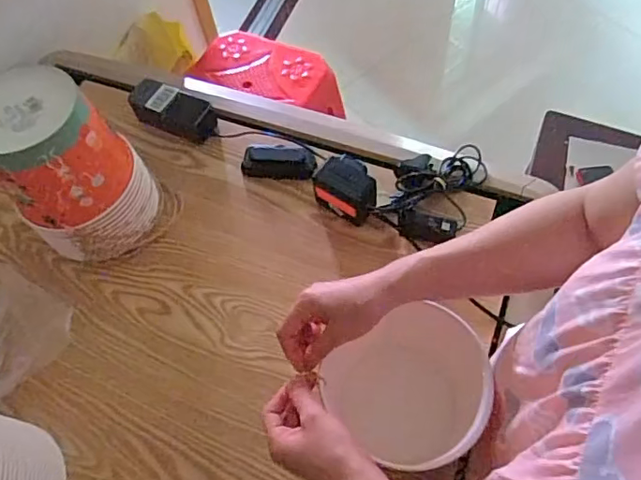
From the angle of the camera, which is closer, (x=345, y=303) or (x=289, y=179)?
(x=345, y=303)

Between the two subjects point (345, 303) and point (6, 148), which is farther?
point (6, 148)

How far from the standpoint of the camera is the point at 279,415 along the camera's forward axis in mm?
494

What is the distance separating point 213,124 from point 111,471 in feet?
1.599

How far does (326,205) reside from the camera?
749 millimetres

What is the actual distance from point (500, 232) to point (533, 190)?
12.35 inches

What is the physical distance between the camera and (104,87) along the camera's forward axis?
0.890 meters

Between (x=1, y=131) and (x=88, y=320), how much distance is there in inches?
9.87

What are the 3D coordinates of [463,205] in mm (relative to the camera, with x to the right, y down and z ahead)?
(194, -48, 720)

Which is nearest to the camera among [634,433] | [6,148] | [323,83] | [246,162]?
[634,433]

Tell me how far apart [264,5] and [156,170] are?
63.36 inches

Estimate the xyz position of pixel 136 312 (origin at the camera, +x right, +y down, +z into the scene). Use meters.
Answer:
(-0.240, 0.093, 0.705)

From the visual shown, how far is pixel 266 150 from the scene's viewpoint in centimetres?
79.8

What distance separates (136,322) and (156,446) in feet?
0.516

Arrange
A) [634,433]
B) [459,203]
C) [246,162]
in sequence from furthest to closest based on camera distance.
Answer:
[246,162], [459,203], [634,433]

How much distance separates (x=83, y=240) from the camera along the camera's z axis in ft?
2.279

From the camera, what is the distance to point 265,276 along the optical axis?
717mm

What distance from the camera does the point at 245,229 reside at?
757 mm

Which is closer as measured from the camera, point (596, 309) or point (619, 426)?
point (619, 426)

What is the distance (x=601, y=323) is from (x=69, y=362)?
597 millimetres

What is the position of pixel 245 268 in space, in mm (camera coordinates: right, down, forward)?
(-101, 37, 724)

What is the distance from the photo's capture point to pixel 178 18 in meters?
1.671

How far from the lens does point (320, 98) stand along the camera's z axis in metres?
1.172
